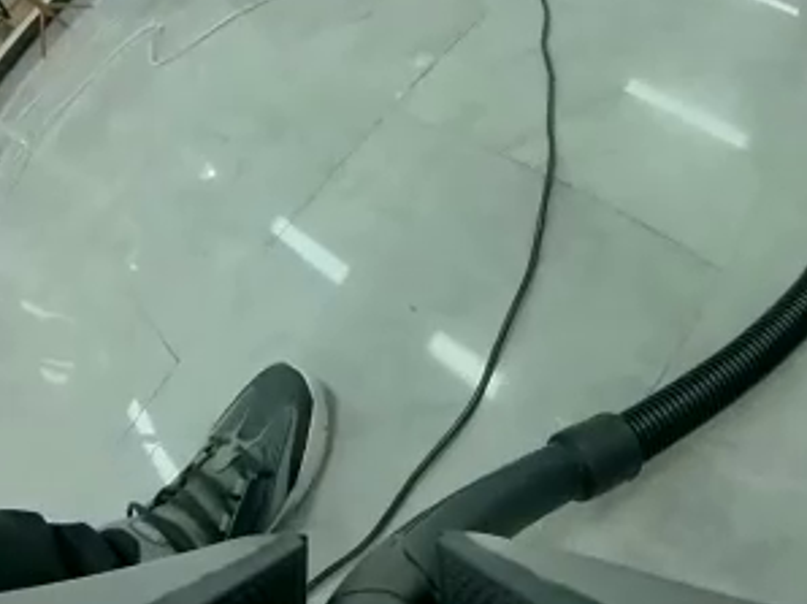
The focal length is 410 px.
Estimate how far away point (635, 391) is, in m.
0.291
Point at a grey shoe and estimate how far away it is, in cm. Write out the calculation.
Pixel: (255, 469)
Endpoints: (205, 444), (282, 517)
Apparent size = sqrt((282 - 205)^2 + (517 - 444)^2) = 106 px
True size ≈ 8.9 cm
Depth = focal length * true size / apparent size = 410 * 8.9 / 106 = 34.4 cm
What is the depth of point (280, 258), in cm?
46.0
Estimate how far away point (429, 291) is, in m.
0.382
